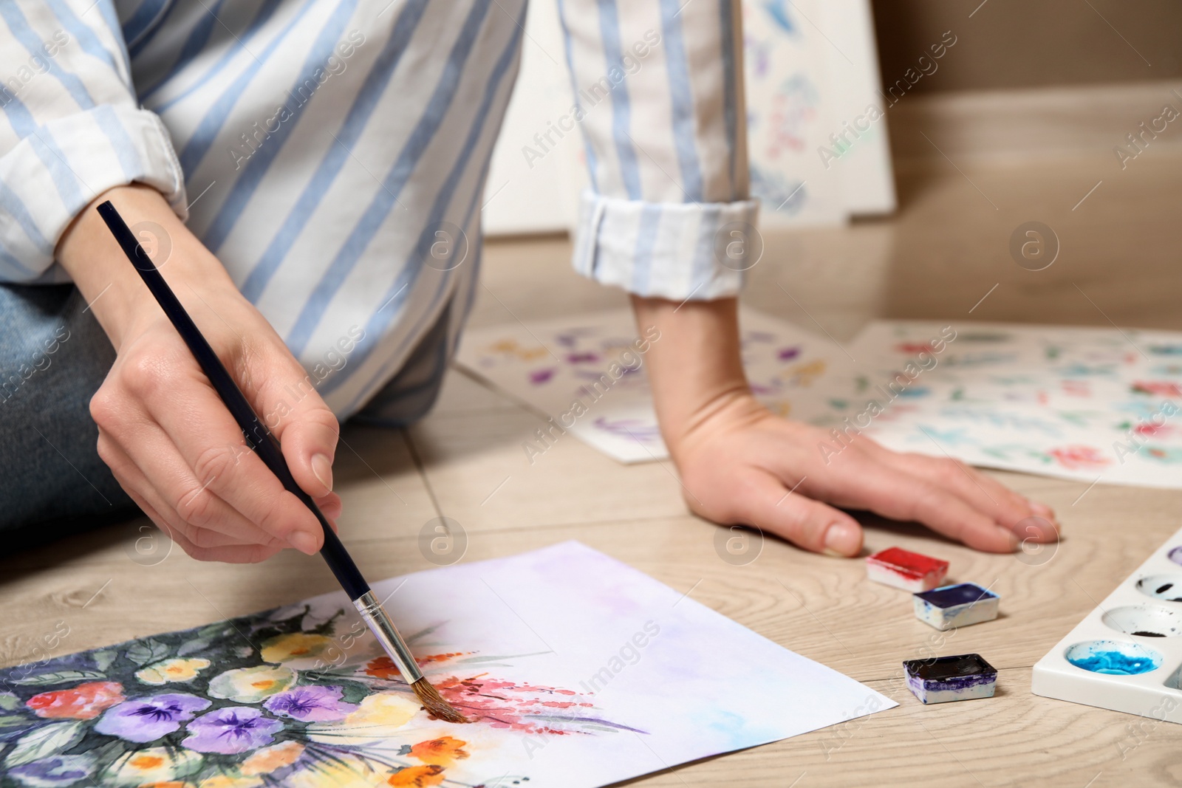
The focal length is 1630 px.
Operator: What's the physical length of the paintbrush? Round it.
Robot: approx. 21 cm
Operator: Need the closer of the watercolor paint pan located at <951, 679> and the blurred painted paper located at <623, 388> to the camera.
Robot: the watercolor paint pan
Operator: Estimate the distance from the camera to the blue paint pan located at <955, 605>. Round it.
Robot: approx. 61 cm
